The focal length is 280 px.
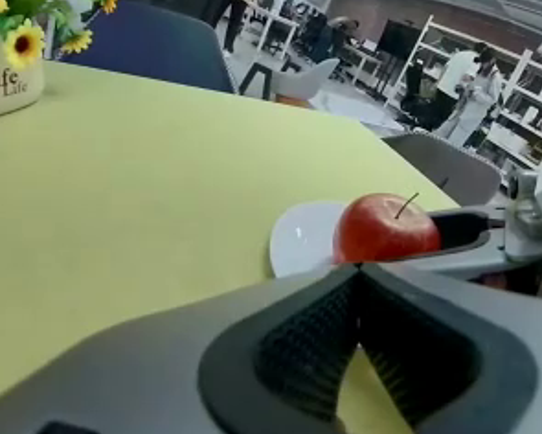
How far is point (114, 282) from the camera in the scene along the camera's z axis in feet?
0.57

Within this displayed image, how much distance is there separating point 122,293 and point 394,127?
236.4cm

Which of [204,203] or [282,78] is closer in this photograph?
[204,203]

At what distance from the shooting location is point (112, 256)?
18.7 cm

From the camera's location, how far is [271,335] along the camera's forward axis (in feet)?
0.27

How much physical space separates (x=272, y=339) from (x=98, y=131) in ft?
0.90

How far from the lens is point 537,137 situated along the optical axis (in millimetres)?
2595

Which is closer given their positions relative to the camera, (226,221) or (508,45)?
(226,221)

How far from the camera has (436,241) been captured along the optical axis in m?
0.18

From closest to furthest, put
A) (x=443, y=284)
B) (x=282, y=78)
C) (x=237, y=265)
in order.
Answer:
(x=443, y=284) < (x=237, y=265) < (x=282, y=78)

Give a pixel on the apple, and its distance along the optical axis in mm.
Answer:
(386, 230), 175 mm

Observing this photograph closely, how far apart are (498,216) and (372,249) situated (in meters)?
0.10

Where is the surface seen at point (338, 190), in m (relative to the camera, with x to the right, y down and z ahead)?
(0.083, -0.031, 0.342)

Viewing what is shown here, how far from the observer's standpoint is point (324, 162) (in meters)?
0.39

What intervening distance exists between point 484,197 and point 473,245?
63.1 cm

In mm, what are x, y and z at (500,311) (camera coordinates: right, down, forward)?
(59, 31, 62)

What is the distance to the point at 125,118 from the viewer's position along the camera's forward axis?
0.979 feet

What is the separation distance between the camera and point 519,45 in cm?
255.5
